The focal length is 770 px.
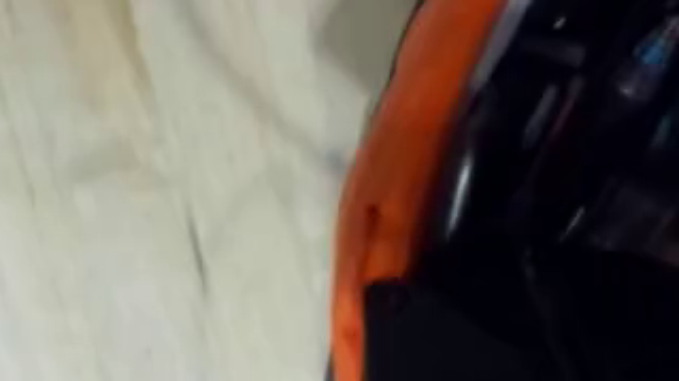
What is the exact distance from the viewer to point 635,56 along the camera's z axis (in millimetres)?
180

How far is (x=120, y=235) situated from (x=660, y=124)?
20.5 centimetres

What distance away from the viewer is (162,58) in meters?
0.270

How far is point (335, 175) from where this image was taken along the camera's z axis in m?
0.272

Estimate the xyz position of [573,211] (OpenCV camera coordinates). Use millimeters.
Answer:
(56, 5, 184)

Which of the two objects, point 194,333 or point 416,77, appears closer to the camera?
point 416,77

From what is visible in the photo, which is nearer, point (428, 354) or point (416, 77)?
point (428, 354)

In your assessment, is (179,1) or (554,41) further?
(179,1)

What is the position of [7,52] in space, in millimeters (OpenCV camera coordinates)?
(-120, -50, 283)

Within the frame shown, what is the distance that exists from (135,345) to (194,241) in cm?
6.2

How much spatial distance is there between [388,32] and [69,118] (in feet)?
0.408

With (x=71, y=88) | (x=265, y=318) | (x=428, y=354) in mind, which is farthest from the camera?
(x=265, y=318)

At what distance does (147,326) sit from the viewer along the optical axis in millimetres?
320

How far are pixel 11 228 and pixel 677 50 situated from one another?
0.838ft

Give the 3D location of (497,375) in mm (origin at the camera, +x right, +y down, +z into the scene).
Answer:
(28, 32, 134)

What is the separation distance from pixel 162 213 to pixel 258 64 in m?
0.073

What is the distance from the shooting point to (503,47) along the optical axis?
0.175m

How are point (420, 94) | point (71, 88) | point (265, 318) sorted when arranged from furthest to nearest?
point (265, 318), point (71, 88), point (420, 94)

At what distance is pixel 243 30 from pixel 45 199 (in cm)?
11.1

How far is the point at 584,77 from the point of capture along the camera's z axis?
0.180 meters

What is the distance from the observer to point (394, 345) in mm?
146

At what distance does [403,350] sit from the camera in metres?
0.144

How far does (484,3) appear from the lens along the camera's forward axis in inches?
6.79
